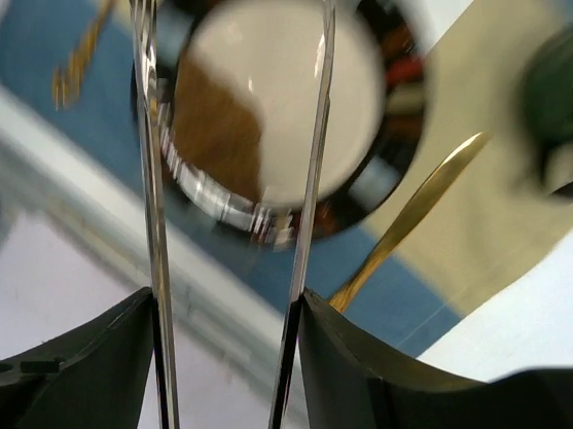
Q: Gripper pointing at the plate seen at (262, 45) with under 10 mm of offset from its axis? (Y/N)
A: N.
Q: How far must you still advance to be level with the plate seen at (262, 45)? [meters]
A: 0.230
